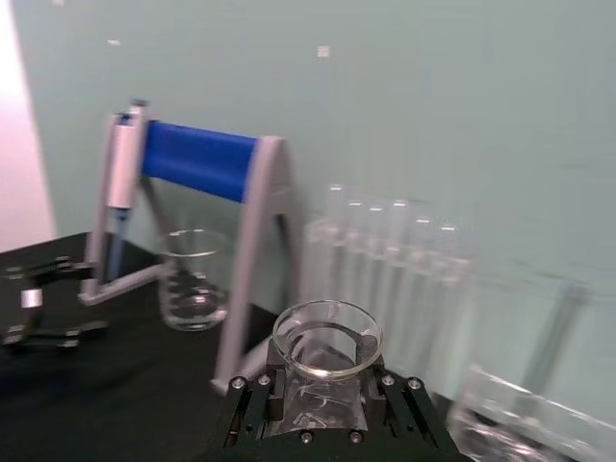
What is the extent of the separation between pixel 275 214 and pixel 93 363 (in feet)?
0.93

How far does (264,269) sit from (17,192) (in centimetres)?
74.7

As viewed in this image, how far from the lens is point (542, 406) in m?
0.36

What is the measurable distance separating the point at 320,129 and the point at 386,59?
10.7cm

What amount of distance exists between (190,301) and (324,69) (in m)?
0.34

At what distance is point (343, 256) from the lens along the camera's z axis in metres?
0.46

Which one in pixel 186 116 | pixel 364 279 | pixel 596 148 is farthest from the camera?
pixel 186 116

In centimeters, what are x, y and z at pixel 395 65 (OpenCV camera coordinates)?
(8.8, -16.3, 37.1)

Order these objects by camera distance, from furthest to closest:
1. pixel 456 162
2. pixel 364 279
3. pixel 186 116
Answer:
pixel 186 116 > pixel 364 279 > pixel 456 162

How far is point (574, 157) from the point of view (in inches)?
12.03

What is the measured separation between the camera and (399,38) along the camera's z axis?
14.21 inches

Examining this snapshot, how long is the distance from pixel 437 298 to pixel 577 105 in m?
0.22

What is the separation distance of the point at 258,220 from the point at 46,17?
0.70 meters

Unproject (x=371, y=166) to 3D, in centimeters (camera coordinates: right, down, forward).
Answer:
(7.2, -7.1, 41.6)

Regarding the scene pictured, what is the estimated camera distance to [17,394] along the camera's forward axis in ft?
1.29

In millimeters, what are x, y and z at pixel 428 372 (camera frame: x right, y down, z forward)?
(144, 165, 441)

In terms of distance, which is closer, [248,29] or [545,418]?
[545,418]

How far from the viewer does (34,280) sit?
35.6 centimetres

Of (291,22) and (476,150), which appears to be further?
(291,22)

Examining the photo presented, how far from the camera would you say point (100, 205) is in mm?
515

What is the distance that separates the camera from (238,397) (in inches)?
5.19

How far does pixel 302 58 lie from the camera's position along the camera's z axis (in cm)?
43.0

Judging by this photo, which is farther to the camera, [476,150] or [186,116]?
[186,116]
